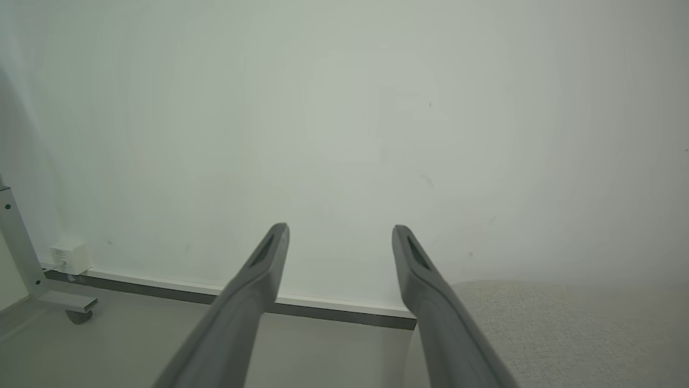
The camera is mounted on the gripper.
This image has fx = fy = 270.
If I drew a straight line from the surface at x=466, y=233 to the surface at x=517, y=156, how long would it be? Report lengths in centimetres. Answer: 19.8 centimetres
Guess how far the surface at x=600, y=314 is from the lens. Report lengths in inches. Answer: 12.0 inches
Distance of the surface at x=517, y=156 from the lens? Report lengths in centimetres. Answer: 54.7 centimetres
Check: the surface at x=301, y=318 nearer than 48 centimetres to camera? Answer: nope
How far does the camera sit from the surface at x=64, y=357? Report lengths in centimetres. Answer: 60.1 centimetres
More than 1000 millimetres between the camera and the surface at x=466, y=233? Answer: nope
